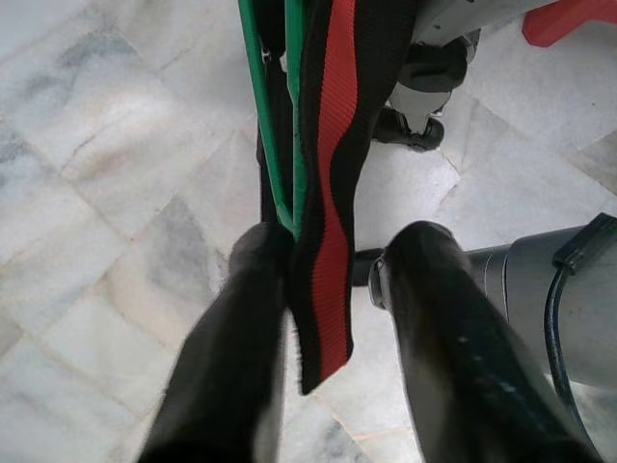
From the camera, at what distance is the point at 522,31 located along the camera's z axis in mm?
774

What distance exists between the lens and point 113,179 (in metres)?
0.755

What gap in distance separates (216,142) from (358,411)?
600 millimetres

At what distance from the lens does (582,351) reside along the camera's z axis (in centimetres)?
19.3

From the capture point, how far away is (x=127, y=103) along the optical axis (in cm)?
75.4

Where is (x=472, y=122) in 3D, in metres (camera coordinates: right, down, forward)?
(0.316, -0.220, 0.768)

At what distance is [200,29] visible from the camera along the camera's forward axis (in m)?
0.755

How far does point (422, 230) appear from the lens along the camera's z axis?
9.5 cm

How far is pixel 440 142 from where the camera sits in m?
0.733

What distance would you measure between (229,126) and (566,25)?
66.2cm

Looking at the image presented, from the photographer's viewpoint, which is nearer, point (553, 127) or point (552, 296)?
point (552, 296)

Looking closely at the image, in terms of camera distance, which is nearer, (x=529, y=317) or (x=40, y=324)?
(x=529, y=317)

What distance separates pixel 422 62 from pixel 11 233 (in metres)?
0.814

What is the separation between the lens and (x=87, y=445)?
75.3cm

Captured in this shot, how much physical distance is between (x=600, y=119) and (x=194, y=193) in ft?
2.726

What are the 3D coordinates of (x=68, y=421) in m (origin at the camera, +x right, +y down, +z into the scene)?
(-0.487, 0.372, 0.751)

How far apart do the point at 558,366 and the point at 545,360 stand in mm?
18

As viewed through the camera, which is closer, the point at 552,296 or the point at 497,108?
the point at 552,296

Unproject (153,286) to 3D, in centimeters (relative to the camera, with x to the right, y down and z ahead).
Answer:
(-31.8, 10.6, 75.6)

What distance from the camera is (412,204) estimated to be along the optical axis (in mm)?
761

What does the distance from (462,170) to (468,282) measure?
748 mm
